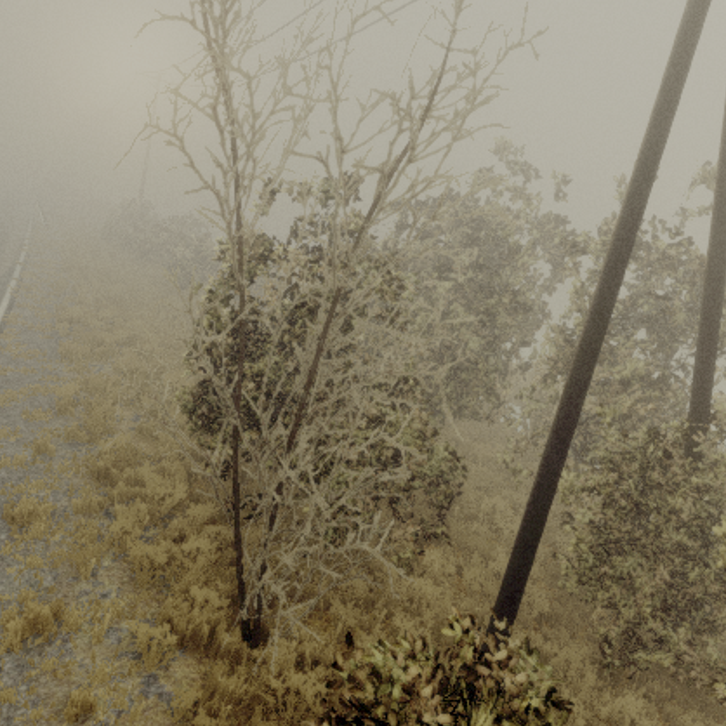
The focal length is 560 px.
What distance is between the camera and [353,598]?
28.3 feet

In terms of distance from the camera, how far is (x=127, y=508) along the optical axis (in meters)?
9.38

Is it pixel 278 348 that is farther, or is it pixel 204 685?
pixel 278 348

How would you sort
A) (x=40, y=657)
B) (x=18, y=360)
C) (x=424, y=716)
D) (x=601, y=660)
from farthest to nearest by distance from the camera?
(x=18, y=360), (x=601, y=660), (x=40, y=657), (x=424, y=716)

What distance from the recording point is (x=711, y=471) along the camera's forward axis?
742 centimetres

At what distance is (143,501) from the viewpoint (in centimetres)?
1009

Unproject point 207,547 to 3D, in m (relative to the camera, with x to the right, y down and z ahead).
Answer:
(-2.27, 2.68, 8.57)

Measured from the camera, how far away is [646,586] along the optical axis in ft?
24.4

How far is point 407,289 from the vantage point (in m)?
8.39

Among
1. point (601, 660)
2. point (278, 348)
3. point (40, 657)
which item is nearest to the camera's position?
point (40, 657)

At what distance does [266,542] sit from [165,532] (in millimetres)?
2920

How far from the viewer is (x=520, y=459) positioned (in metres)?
14.4

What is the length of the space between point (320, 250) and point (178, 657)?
6.23 metres

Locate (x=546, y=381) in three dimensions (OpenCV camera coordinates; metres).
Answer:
(3.63, 0.32, 10.88)

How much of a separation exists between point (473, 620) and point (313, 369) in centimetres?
320

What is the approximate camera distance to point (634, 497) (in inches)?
294

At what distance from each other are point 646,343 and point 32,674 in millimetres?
10906

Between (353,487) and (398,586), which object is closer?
(353,487)

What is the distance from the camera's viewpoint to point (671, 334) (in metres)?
9.64

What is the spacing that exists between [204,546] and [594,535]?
5.77 m

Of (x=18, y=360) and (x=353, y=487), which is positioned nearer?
(x=353, y=487)
